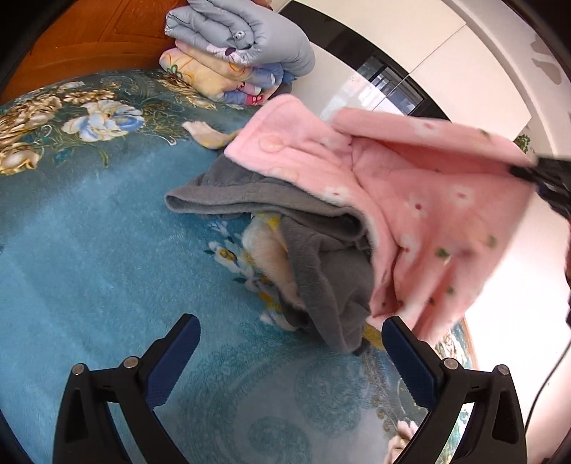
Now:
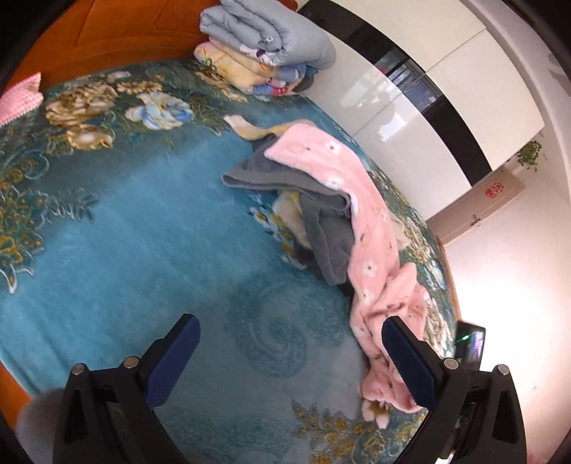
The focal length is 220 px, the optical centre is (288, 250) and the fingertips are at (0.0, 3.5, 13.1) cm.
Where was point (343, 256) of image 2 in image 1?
[358, 312]
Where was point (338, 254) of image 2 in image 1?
[351, 311]
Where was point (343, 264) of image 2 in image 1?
[358, 325]
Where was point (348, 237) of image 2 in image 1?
[366, 282]
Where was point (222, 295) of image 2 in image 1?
[168, 399]
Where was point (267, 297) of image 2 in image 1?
[242, 390]
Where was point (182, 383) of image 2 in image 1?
out of view
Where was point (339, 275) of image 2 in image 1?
[353, 339]
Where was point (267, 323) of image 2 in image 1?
[246, 430]
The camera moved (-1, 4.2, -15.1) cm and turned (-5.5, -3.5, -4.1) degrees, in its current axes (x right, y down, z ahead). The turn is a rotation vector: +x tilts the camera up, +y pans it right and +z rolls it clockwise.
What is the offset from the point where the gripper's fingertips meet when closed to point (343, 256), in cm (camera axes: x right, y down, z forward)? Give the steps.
Match in image 1: (358, 312)
Lens distortion: too large to triangulate
Depth by eye ≈ 36.3 cm
Right of the camera ≈ 9.3 cm
Down from the camera ≈ 0.9 cm
Offset = (right, down, depth) − fingertips = (9.3, 0.9, 36.3) − (0.0, 3.5, 13.1) = (9.3, -2.6, 23.2) cm
Would the fingertips close on that exact spot? no
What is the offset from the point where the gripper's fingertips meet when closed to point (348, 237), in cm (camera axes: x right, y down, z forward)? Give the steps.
Match in image 1: (366, 282)
Lens distortion: small
With the camera's turn undone = (366, 282) rotated by (5.5, 3.5, 4.1) degrees = (379, 267)
Disparity in x = 379 − 348 = 31 px
Pixels from centre = 379 − 288 = 91 px
Depth = (focal length × move right − pixels from centre × move ahead) ÷ disparity = (220 × (-1) − 91 × (-15.1)) ÷ 31 = (-220 − (-1374.1)) ÷ 31 = 1154.1 ÷ 31 = 37.2 cm
Right of the camera ≈ 10.5 cm
Down from the camera ≈ -2.3 cm
Offset = (right, down, depth) − fingertips = (10.5, -2.3, 37.2) − (0.0, 3.5, 13.1) = (10.5, -5.8, 24.1) cm
Would the fingertips close on that exact spot? no
